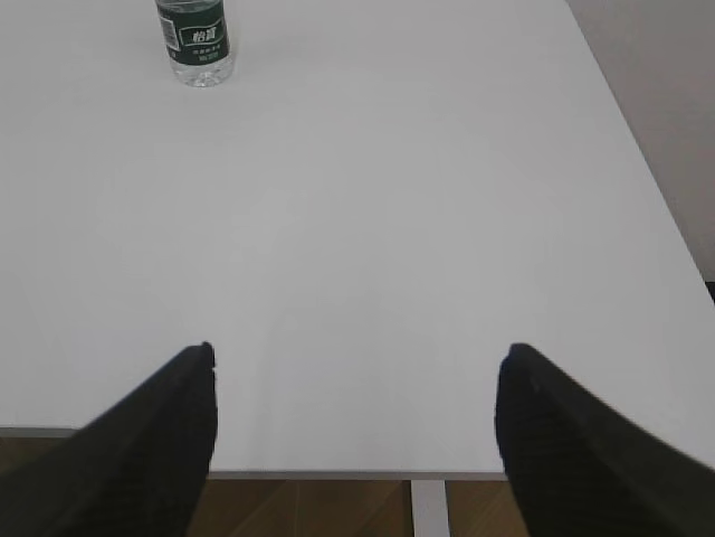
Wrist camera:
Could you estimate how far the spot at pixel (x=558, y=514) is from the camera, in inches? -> 3.5 inches.
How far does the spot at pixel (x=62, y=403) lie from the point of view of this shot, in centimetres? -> 35.0 centimetres.
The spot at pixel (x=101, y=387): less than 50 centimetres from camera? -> Yes.
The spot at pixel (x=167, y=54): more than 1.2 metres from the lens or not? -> No.
